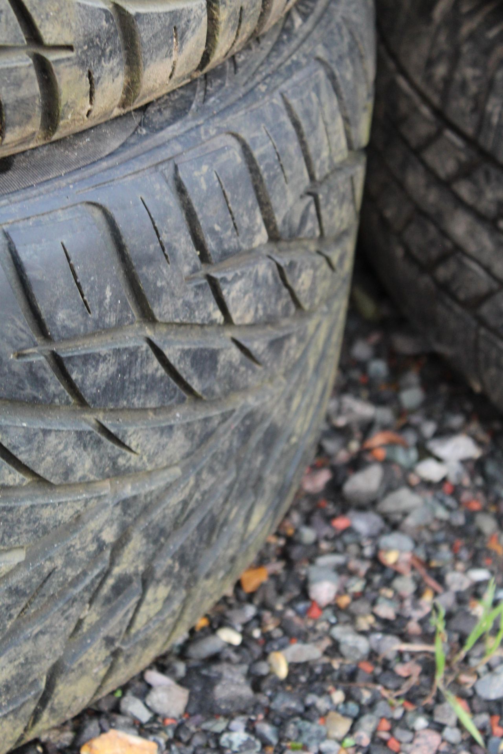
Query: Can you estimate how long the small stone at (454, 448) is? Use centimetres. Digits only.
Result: 2.5
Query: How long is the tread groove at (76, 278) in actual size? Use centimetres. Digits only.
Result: 2.3
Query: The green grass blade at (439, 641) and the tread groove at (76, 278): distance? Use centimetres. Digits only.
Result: 20.9
